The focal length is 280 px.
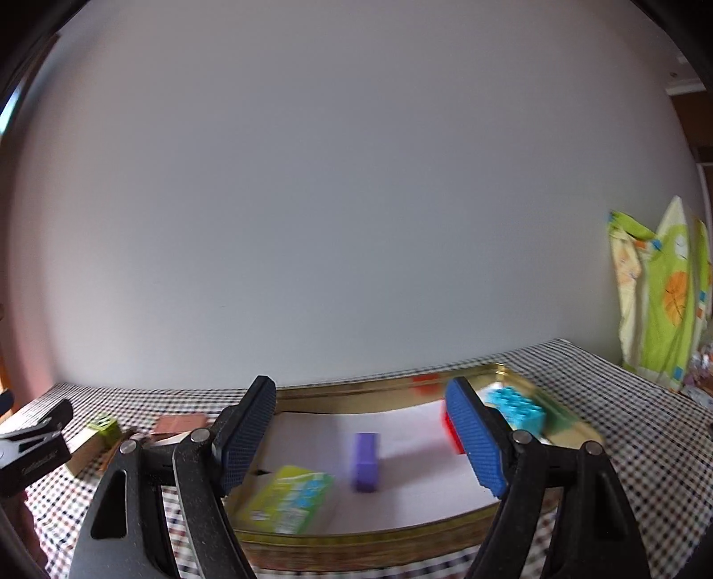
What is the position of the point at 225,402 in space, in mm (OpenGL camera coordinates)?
(-195, -140, -349)

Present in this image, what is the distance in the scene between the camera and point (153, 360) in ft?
1.222

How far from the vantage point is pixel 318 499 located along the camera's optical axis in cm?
15.2

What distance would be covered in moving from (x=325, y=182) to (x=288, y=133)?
0.333 ft

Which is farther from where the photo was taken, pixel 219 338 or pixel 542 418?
pixel 219 338

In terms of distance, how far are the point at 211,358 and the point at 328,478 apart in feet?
0.997

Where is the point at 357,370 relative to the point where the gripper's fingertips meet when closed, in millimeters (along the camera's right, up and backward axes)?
(-4, -64, -292)

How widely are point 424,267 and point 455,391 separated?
324 millimetres

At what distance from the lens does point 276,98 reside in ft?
1.058

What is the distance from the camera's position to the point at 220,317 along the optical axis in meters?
0.379

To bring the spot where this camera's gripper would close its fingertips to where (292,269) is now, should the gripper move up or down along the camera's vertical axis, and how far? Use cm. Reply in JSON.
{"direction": "up", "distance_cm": 8.9}

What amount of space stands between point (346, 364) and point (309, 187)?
0.271 meters

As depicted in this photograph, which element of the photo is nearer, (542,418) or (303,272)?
(542,418)

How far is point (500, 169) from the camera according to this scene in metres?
0.390

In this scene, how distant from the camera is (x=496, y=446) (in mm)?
64

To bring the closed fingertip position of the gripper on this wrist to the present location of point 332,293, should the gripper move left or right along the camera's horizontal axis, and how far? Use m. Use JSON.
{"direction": "left", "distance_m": 0.040}

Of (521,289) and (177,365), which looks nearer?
(177,365)

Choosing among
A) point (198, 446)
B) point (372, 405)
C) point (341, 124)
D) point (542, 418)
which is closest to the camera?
point (198, 446)

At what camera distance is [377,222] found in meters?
0.384

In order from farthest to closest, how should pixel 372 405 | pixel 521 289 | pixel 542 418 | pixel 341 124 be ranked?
pixel 521 289
pixel 341 124
pixel 372 405
pixel 542 418

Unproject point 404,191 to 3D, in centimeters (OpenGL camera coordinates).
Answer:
(6.8, 17.1, -37.9)

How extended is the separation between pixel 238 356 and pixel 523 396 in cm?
39.5

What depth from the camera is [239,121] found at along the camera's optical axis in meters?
0.324

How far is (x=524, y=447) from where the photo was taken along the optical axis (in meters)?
0.061

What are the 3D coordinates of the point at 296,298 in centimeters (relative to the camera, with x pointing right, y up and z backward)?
(-9.0, 1.1, -38.9)

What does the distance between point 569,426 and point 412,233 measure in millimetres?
326

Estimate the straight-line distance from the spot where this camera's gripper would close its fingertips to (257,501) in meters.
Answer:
0.120
